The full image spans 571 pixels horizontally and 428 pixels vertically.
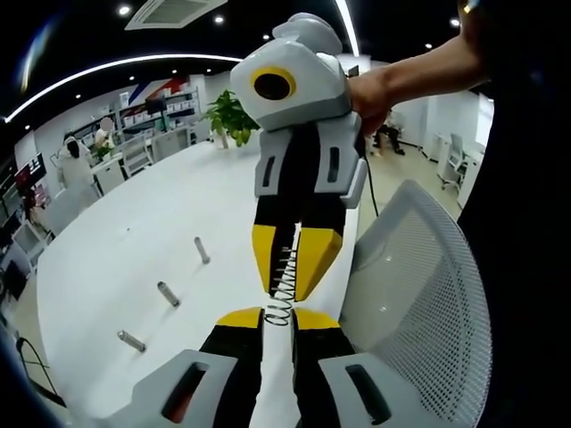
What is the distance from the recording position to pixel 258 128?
797 mm

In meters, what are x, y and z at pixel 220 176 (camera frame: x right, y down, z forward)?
(-0.224, -0.168, 0.667)

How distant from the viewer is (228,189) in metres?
0.577

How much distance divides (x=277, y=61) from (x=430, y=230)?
0.251m

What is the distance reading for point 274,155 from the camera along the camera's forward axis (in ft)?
0.452

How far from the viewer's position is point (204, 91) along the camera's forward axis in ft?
17.342

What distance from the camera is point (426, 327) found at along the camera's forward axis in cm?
13.7

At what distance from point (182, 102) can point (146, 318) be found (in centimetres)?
678.5

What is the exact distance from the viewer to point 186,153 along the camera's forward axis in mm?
1071

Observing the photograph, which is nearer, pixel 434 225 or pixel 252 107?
pixel 252 107

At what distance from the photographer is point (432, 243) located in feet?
0.601

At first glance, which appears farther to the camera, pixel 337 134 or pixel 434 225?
pixel 434 225

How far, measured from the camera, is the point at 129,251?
0.361 meters

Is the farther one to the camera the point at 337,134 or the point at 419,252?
the point at 419,252

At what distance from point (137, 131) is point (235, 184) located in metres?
5.068

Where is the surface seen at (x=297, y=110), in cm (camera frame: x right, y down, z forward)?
(1.2, -7.7, 11.3)

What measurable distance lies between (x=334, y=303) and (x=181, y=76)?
733.3 centimetres
